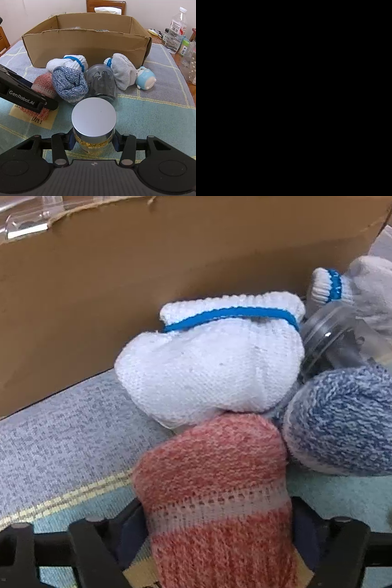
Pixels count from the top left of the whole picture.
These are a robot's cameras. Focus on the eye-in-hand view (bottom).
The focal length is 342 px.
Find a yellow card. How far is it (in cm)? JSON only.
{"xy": [143, 585], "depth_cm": 14.5}
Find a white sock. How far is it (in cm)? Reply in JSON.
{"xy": [209, 370], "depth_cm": 13.2}
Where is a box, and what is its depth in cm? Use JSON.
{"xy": [114, 264], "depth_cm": 12.3}
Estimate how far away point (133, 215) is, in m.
0.107
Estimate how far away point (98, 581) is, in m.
0.066
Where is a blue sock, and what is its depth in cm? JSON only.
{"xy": [347, 420], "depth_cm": 11.3}
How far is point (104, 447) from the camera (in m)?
0.171
